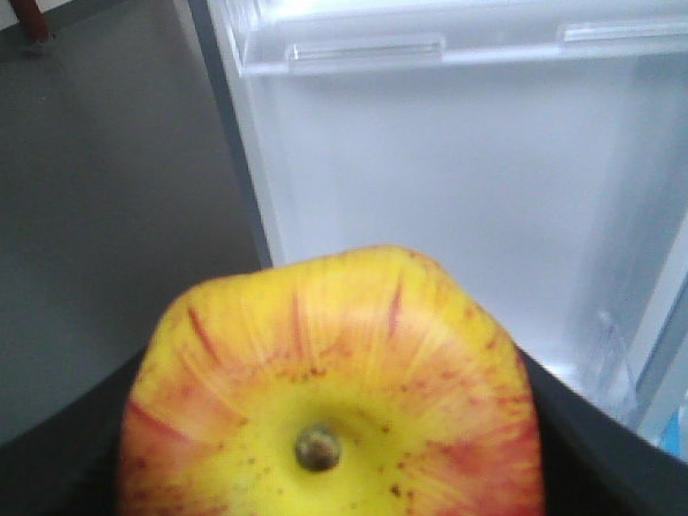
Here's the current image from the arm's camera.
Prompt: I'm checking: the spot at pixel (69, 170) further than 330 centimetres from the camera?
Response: no

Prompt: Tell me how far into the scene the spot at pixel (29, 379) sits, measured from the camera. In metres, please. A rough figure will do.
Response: roughly 1.48 metres

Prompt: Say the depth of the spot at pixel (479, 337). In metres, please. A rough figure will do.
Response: roughly 0.09 metres

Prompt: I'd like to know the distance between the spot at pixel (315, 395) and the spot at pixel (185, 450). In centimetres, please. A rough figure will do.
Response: roughly 2 centimetres

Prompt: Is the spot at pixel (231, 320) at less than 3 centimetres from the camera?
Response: no

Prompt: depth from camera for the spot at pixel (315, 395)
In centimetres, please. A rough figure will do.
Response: roughly 8 centimetres

